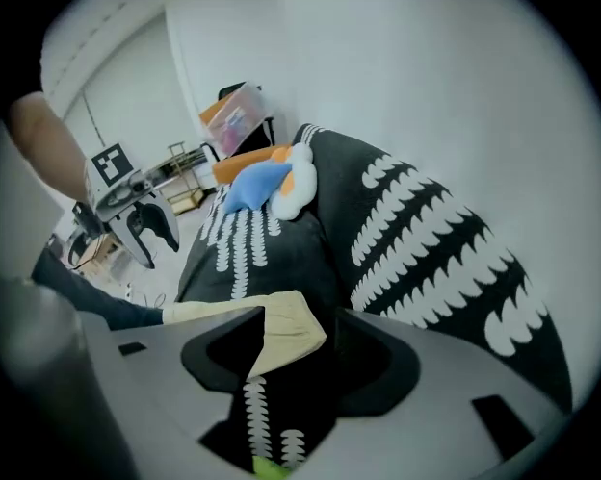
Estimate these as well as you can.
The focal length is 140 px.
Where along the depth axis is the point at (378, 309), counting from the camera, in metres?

0.194 m

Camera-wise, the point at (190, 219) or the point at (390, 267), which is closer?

the point at (390, 267)

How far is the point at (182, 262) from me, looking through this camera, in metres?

1.082 m

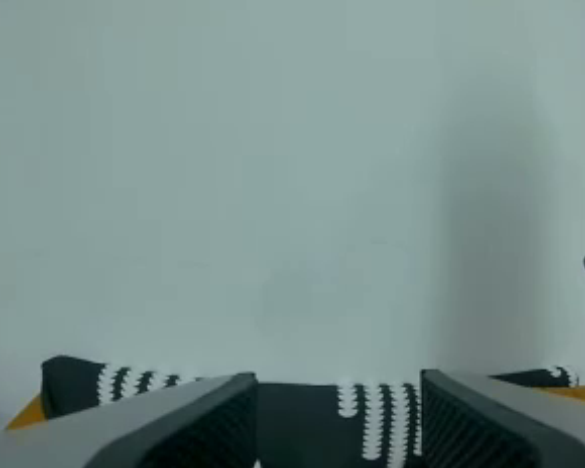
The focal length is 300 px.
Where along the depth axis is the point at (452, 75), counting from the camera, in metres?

0.543 m

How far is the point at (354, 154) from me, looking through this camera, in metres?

0.590 m

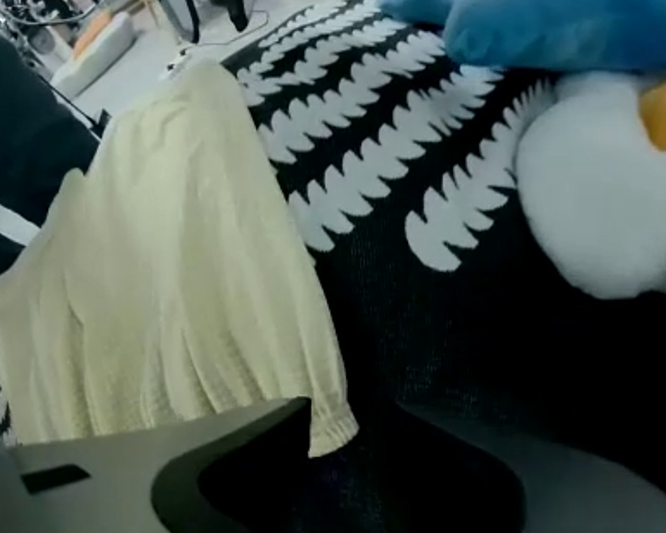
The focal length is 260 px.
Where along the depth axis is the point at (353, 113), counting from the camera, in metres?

0.196 m

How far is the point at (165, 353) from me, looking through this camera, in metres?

0.168 m

